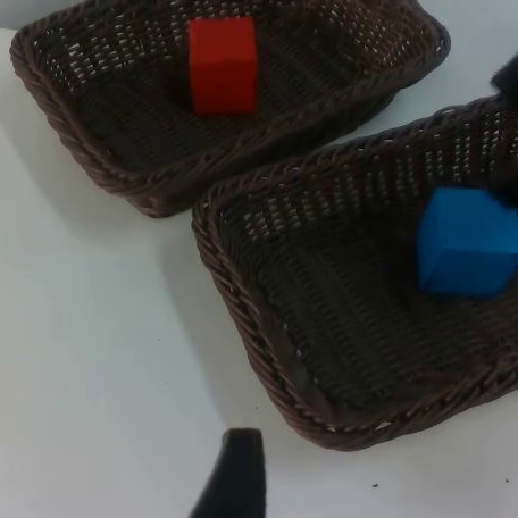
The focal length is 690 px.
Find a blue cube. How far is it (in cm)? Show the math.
Pixel: (470, 250)
Endpoints: (467, 295), (473, 188)
Size in pixels = sqrt((473 - 467)^2 + (295 - 188)^2) = 107 px
Real size: about 6.9 cm
Depth = focal length * real size / size in pixels = 690 * 6.9 / 107 = 44.5 cm
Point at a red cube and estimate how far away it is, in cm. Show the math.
Pixel: (223, 57)
Endpoints: (189, 66), (255, 65)
Size in pixels = sqrt((255 - 189)^2 + (66 - 65)^2) = 66 px
Real size: about 4.8 cm
Depth = focal length * real size / size in pixels = 690 * 4.8 / 66 = 50.2 cm
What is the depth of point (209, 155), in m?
0.454
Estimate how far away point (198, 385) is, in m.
0.442
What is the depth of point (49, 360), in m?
0.452
